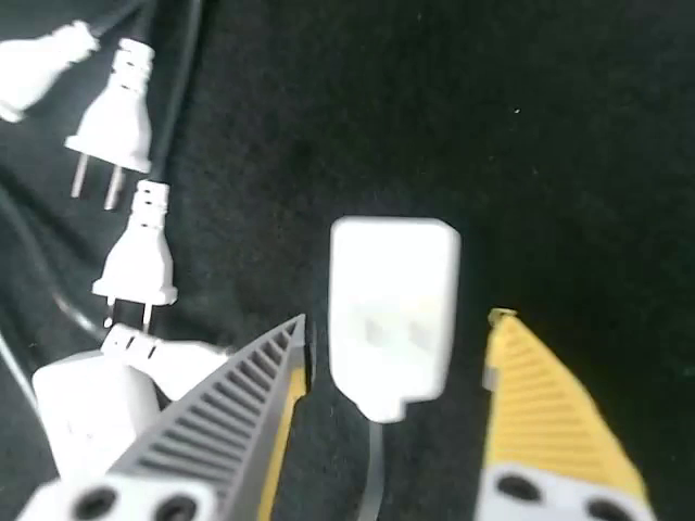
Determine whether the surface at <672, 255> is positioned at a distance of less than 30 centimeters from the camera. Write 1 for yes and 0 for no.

1

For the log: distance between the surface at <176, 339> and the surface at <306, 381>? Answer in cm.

about 7.1 centimeters

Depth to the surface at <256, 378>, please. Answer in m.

about 0.105 meters

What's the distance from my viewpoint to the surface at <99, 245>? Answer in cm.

about 17.1 centimeters

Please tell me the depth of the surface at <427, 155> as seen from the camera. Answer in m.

about 0.152 meters

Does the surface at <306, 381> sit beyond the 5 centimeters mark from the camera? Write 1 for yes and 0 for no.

1

